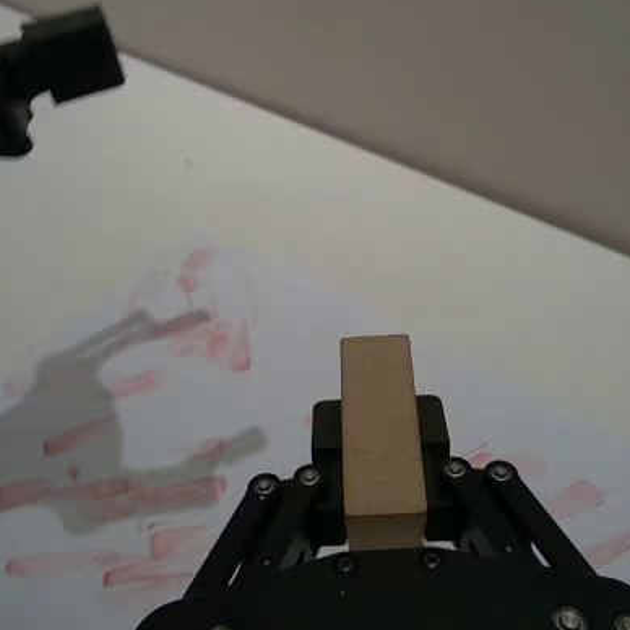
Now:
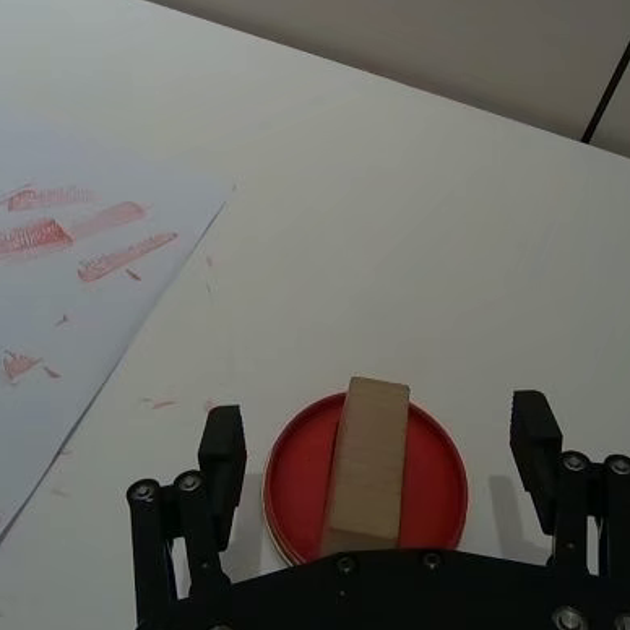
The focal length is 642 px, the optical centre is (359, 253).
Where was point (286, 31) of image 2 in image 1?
out of view
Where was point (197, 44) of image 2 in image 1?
[619, 286]
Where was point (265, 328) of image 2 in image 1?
out of view
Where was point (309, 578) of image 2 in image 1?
on the gripper
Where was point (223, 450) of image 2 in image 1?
on the gripper
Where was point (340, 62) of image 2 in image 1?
out of view
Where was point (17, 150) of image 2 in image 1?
[467, 403]
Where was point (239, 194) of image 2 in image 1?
out of view
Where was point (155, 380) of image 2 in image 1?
out of view
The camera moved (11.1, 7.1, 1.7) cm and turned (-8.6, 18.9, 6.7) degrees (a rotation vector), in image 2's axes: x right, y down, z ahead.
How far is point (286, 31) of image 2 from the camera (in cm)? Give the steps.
In image 1: out of view, so can't triangulate
Depth by eye ≈ 37.7 cm
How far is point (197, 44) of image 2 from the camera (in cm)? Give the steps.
In image 1: (619, 286)
Lens distortion: small
Corrected for the turn = (619, 286) rotated by (8.6, -18.9, -6.7) degrees = (392, 173)
Disparity in x = 392 - 197 = 195 px
Pixels from centre = 392 - 359 = 33 px
Depth = (focal length × move right - pixels from centre × move ahead) / disparity = (642 × 11.1 - 33 × 1.7) / 195 = (7126.2 - 56.1) / 195 = 7070.1 / 195 = 36.3 cm
